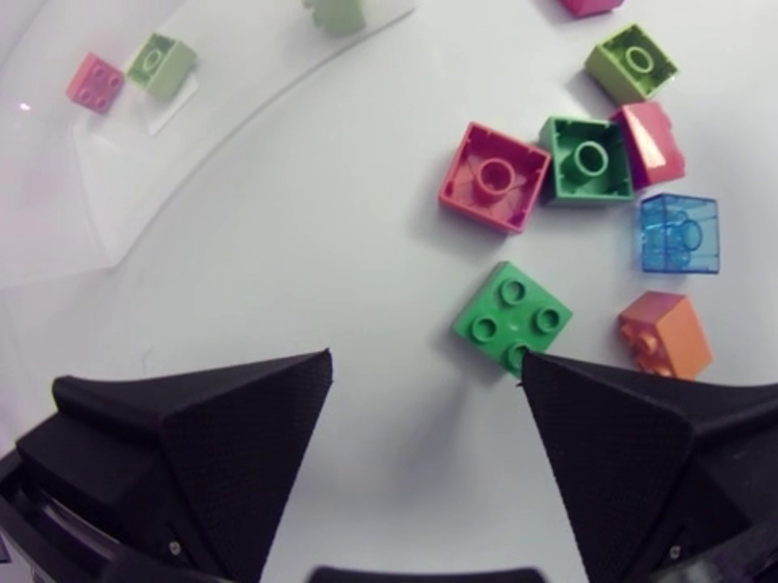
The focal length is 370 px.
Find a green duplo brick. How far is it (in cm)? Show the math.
Location: (512, 318)
Edges: (485, 354), (538, 286)
Size in the image = sqrt((538 - 485)^2 + (354 - 286)^2) = 86 px
Actual size ≈ 3.0 cm
Depth = focal length * actual size / size in the image = 370 * 3.0 / 86 = 12.9 cm
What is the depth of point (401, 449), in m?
0.145
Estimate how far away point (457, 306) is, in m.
0.145
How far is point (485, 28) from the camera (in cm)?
14.6
